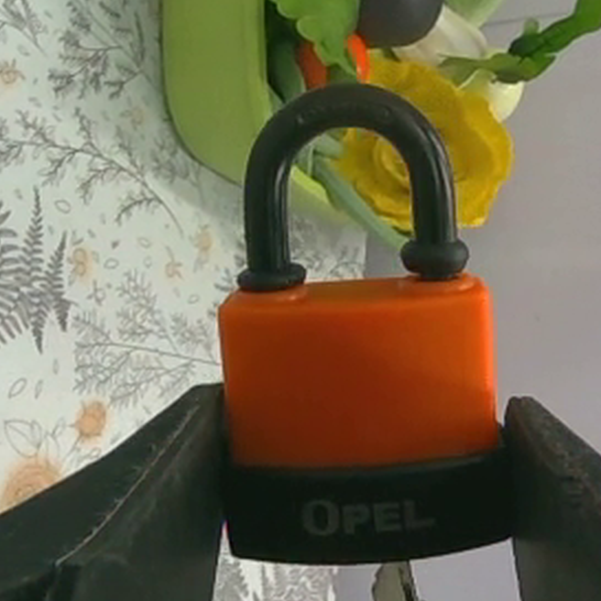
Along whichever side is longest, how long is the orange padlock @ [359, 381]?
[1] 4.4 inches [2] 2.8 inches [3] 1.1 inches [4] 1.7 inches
2
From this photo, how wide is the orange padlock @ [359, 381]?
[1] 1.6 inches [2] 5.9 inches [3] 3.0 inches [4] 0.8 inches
1
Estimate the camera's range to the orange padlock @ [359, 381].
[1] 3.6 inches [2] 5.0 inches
2
